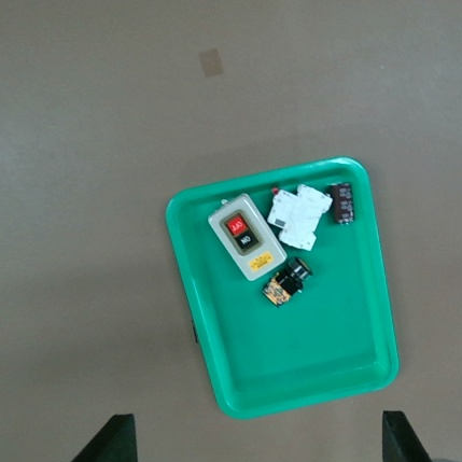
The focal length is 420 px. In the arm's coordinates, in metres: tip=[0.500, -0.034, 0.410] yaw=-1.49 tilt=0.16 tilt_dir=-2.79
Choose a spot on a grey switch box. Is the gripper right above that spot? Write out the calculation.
Grey switch box: at (246, 236)
Spot straight below the gripper: (265, 243)
Offset right in the image ≈ -0.024 m
Offset up in the image ≈ 0.010 m
Image right, in the arm's axes = (cos(yaw), sin(yaw)) = (cos(-1.49), sin(-1.49)) = (0.081, -0.997)
Image up, in the arm's axes = (-sin(yaw), cos(yaw)) = (0.997, 0.081)
Move = offset right · image right + offset up · image up = -0.024 · (0.081, -0.997) + 0.010 · (0.997, 0.081) = (0.008, 0.025) m
New position = tip + move = (0.500, -0.034) + (0.008, 0.025) = (0.508, -0.009) m
Length of the move = √(0.008² + 0.025²) = 0.026 m
Lined up (within 0.02 m)? 0.026 ≥ 0.02, so no
